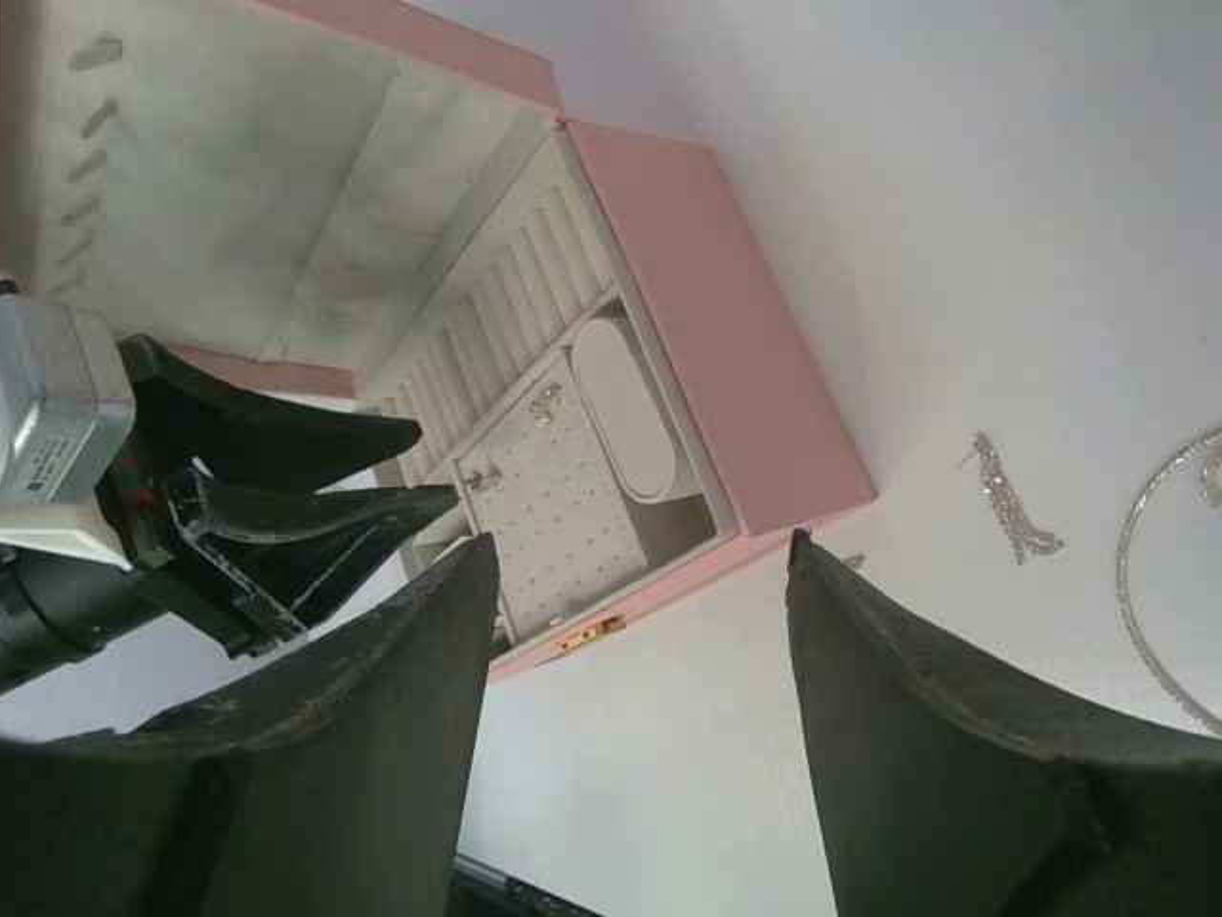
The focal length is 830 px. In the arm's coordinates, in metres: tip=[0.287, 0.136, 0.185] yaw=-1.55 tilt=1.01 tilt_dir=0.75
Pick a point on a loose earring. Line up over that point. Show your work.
Loose earring: pixel (1001, 501)
Going straight down, the gripper lands at: (1043, 432)
Offset right in the image ≈ -0.012 m
Offset up in the image ≈ -0.026 m
Image right, in the arm's axes = (cos(yaw), sin(yaw)) = (cos(-1.55), sin(-1.55)) = (0.021, -1.000)
Image up, in the arm's axes = (-sin(yaw), cos(yaw)) = (1.000, 0.021)
Move = offset right × image right + offset up × image up = -0.012 × (0.021, -1.000) + (-0.026) × (1.000, 0.021) = (-0.026, 0.011) m
New position = tip + move = (0.287, 0.136) + (-0.026, 0.011) = (0.261, 0.147) m
Distance to move = √((-0.026)² + 0.011²) = 0.028 m
Already lined up (within 0.02 m)? 0.028 ≥ 0.02, so no
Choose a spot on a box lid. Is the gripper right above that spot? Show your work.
Box lid: pixel (197, 172)
Going straight down, the gripper lands at: (1043, 432)
Offset right in the image ≈ -0.254 m
Offset up in the image ≈ 0.089 m
Image right, in the arm's axes = (cos(yaw), sin(yaw)) = (cos(-1.55), sin(-1.55)) = (0.021, -1.000)
Image up, in the arm's axes = (-sin(yaw), cos(yaw)) = (1.000, 0.021)
Move = offset right × image right + offset up × image up = -0.254 × (0.021, -1.000) + 0.089 × (1.000, 0.021) = (0.084, 0.256) m
New position = tip + move = (0.287, 0.136) + (0.084, 0.256) = (0.371, 0.392) m
Distance to move = √(0.084² + 0.256²) = 0.269 m
Lined up (within 0.02 m)? 0.269 ≥ 0.02, so no
